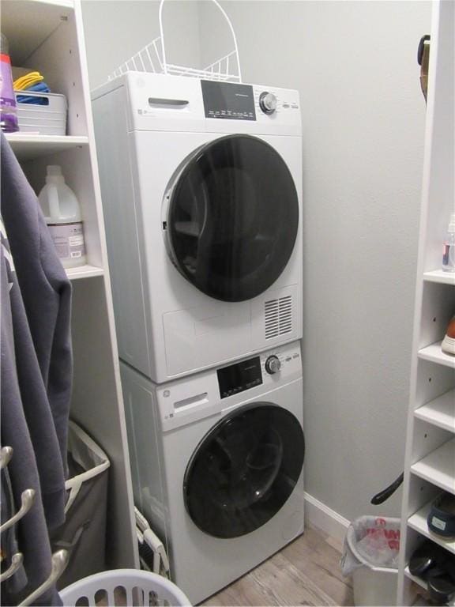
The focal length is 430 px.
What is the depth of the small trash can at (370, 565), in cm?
142.7
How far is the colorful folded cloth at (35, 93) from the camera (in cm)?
109.7
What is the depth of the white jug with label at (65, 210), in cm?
117.9
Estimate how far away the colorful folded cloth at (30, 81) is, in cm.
110.4
